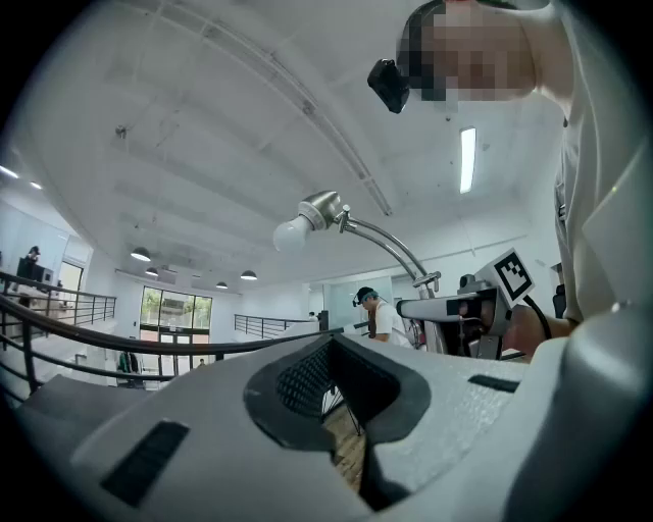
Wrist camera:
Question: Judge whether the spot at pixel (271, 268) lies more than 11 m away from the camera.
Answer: no

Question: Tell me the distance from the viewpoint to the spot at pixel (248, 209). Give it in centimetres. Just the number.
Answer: 392.4

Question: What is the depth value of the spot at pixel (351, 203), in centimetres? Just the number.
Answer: 385.1

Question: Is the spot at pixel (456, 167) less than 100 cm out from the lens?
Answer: no

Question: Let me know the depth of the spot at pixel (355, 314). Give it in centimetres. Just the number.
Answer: 616.5

